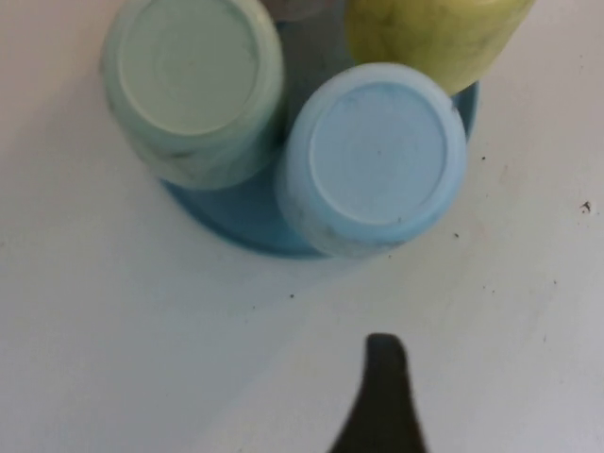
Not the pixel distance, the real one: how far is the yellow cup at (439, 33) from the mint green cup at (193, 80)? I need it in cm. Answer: About 10.2 cm
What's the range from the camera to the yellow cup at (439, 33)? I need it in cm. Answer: About 23.5 cm
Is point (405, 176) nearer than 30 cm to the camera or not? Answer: Yep
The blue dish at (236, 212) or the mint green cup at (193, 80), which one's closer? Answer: The mint green cup
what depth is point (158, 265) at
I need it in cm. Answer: About 34.3 cm
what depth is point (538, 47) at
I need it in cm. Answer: About 34.3 cm
